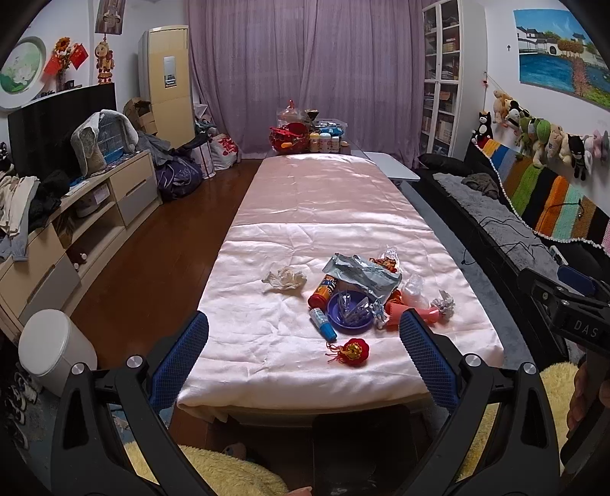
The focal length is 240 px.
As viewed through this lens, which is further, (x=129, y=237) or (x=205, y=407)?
(x=129, y=237)

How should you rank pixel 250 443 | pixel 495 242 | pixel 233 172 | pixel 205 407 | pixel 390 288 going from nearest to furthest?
pixel 205 407 < pixel 390 288 < pixel 250 443 < pixel 495 242 < pixel 233 172

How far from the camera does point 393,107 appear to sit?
6.821 feet

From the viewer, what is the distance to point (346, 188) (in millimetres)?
779

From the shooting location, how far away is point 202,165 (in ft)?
6.48

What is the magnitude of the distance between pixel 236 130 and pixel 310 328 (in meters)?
2.52

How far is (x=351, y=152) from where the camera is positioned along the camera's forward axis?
50.49 inches

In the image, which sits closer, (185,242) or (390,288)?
(390,288)

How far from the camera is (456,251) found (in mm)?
1108

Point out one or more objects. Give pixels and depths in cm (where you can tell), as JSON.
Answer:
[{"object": "orange can", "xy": [322, 292], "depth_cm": 36.8}, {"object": "torn silver bag", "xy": [362, 274], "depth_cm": 37.3}, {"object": "white lidded bin", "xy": [53, 349]}, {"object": "red ornament", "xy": [352, 349], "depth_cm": 28.4}, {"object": "pink satin cloth", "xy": [305, 214], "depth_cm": 62.5}, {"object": "crumpled tissue", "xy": [284, 279], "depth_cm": 39.7}]

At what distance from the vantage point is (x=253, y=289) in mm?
411

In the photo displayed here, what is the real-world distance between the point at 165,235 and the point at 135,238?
25.0 centimetres

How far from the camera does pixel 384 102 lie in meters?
2.05

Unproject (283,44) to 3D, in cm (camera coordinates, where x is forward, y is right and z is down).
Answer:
(171.0, -21.9, -202.5)

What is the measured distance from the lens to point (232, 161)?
2.32 m

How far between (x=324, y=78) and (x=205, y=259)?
2054 mm

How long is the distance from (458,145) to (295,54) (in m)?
1.79

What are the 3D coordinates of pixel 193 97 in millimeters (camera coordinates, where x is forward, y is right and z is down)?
(1919, -1188, -1567)
